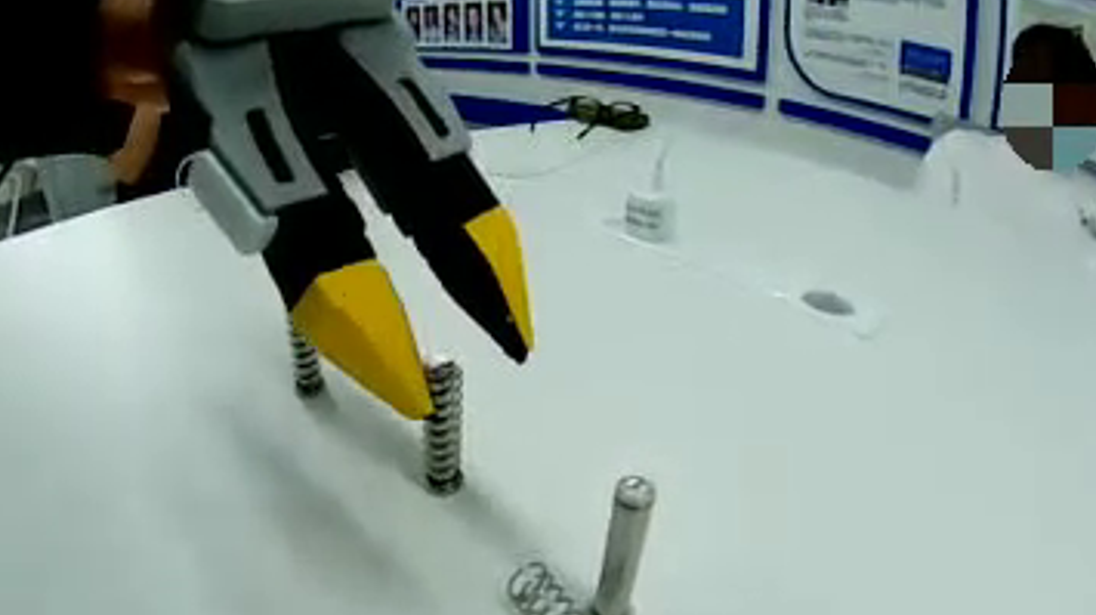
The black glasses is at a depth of 103.4 cm.
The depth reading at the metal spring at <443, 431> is 25.1 cm.
